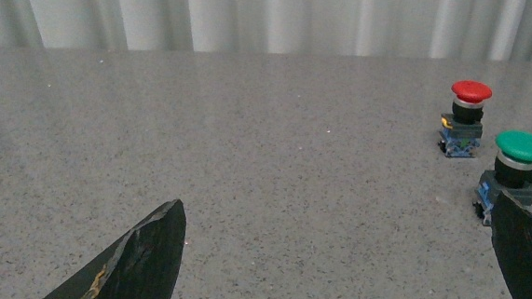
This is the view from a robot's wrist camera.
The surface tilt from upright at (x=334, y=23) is 2°.
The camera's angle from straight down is 57°.
